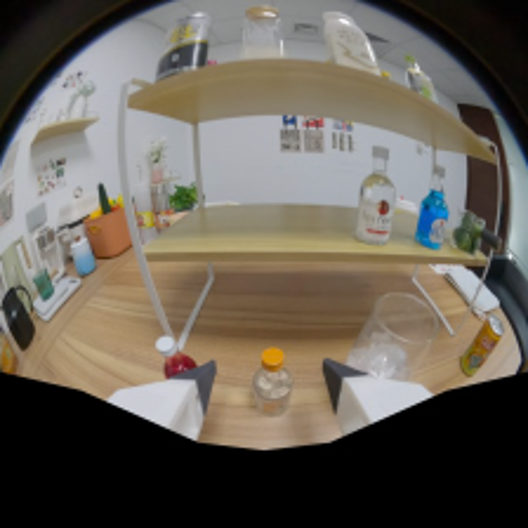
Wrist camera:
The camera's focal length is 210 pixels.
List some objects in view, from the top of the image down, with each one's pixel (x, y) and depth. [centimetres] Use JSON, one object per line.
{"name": "clear glass liquor bottle", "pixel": [375, 196], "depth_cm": 16.3}
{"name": "orange storage bin", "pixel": [109, 234], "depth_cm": 51.3}
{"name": "clear plastic cup", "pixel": [399, 331], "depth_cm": 16.4}
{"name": "red bottle with white cap", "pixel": [177, 361], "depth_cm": 16.9}
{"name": "clear bottle with orange cap", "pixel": [272, 385], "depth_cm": 15.4}

